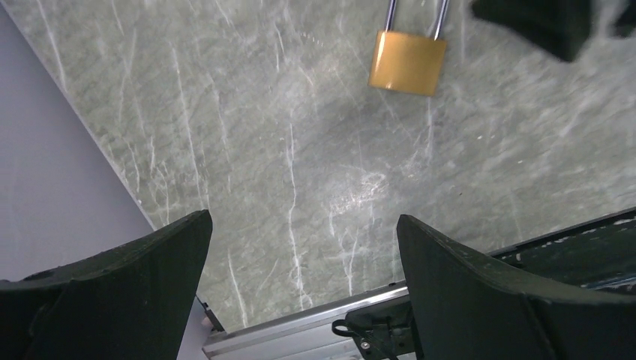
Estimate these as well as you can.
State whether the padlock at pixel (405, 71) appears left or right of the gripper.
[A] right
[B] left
[A]
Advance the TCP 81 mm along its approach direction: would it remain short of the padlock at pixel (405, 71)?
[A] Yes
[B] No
[A]
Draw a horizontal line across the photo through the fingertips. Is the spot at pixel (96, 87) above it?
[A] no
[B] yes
[B]
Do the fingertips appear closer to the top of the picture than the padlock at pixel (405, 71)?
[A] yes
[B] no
[B]
